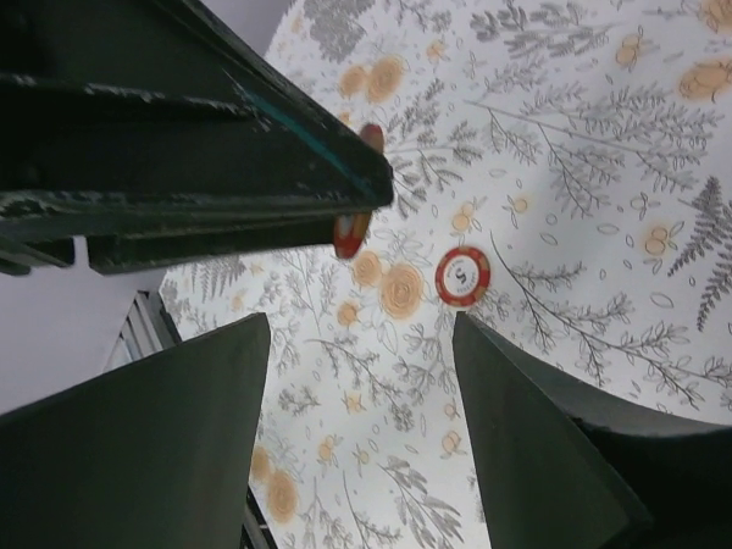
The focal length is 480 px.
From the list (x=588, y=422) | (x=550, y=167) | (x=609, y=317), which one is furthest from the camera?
(x=550, y=167)

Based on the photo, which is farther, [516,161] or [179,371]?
[516,161]

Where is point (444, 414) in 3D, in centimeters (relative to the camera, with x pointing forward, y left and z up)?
(30.0, -4.9, -8.8)

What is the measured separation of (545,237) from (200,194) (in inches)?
8.82

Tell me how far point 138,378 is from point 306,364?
325mm

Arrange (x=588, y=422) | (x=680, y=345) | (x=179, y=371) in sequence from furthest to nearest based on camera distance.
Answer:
(x=680, y=345)
(x=179, y=371)
(x=588, y=422)

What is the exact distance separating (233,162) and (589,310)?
212mm

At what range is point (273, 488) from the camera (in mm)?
401

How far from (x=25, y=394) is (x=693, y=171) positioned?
0.810 meters

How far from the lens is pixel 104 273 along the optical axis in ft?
0.464

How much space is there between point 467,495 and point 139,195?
0.260 m

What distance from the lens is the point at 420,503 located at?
301mm

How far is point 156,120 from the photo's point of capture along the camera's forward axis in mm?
98

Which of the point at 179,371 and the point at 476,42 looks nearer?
the point at 179,371

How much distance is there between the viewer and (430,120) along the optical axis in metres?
0.350

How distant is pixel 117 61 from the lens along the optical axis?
97 mm

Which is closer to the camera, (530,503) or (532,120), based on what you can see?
(530,503)

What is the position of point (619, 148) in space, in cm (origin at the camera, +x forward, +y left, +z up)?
(25.3, -13.5, 6.7)

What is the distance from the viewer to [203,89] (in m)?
0.102

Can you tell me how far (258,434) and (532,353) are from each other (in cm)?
26.9

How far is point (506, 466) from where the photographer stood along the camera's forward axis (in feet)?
0.317

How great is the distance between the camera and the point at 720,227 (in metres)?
0.216

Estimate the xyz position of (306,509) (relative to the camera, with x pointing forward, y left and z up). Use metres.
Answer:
(0.370, 0.046, -0.182)
